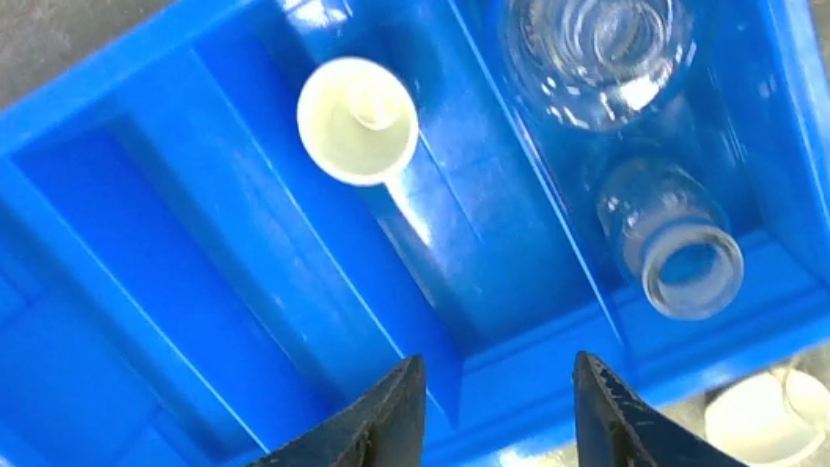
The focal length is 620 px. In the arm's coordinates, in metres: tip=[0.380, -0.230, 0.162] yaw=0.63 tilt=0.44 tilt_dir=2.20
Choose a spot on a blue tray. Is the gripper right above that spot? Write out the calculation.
Blue tray: pixel (811, 147)
Where the gripper would land: (500, 194)
Gap right in the image ≈ 0.100 m
Gap up in the image ≈ 0.039 m
Image right, in the arm's axes = (cos(yaw), sin(yaw)) = (cos(0.63), sin(0.63)) = (0.808, 0.589)
Image up, in the arm's axes = (-sin(yaw), cos(yaw)) = (-0.589, 0.808)
Move = gap right · image right + gap up · image up = 0.100 · (0.808, 0.589) + 0.039 · (-0.589, 0.808) = (0.058, 0.090) m
New position = tip + move = (0.380, -0.230) + (0.058, 0.090) = (0.438, -0.140) m
Length of the move = √(0.058² + 0.090²) = 0.107 m
Lined up (within 0.02 m)? 0.107 ≥ 0.02, so no
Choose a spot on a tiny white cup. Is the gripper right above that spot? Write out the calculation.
Tiny white cup: pixel (359, 120)
Where the gripper would land: (500, 194)
Gap right in the image ≈ -0.058 m
Gap up in the image ≈ 0.036 m
Image right, in the arm's axes = (cos(yaw), sin(yaw)) = (cos(0.63), sin(0.63)) = (0.808, 0.589)
Image up, in the arm's axes = (-sin(yaw), cos(yaw)) = (-0.589, 0.808)
Move = gap right · image right + gap up · image up = -0.058 · (0.808, 0.589) + 0.036 · (-0.589, 0.808) = (-0.068, -0.005) m
New position = tip + move = (0.380, -0.230) + (-0.068, -0.005) = (0.312, -0.235) m
Length of the move = √((-0.068)² + (-0.005)²) = 0.068 m
Lined up (within 0.02 m)? 0.068 ≥ 0.02, so no
